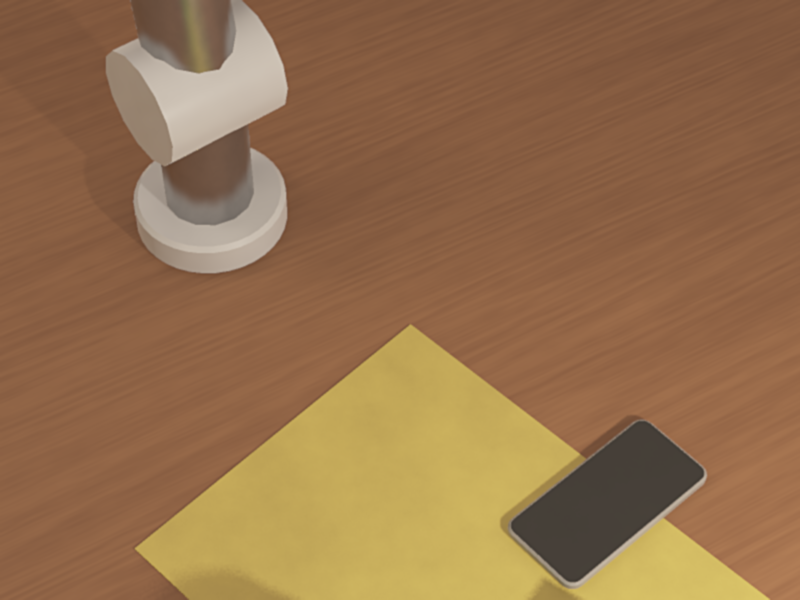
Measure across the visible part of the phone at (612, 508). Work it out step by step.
Real size ~ 7.8 cm
Edges: (577, 466), (637, 538)
Apparent size = sqrt((637 - 577)**2 + (538 - 466)**2) = 94 px
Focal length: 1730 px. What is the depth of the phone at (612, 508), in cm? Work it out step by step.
Distance from the camera = focal length * real size / apparent size = 1730 * 7.8 / 94 = 143.6 cm
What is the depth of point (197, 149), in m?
1.437
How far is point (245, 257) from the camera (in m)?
1.519
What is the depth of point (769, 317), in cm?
150.0
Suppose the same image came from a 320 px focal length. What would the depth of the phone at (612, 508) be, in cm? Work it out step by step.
Distance from the camera = focal length * real size / apparent size = 320 * 7.8 / 94 = 26.6 cm
